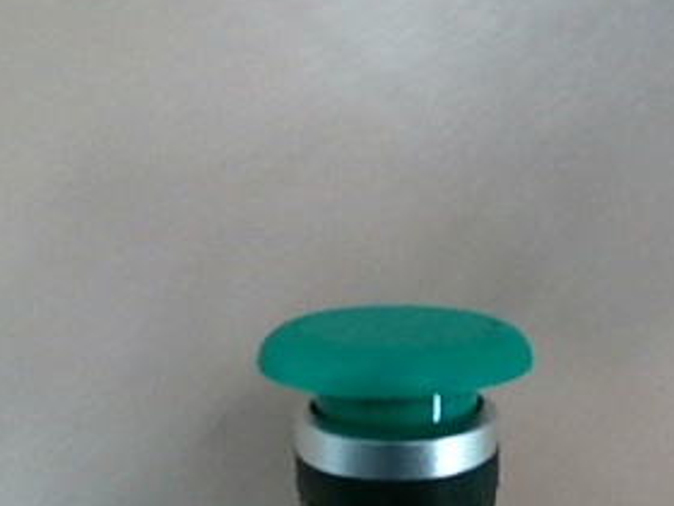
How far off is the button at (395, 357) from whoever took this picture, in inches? 5.0 inches
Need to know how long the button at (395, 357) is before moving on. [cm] 3.7 centimetres
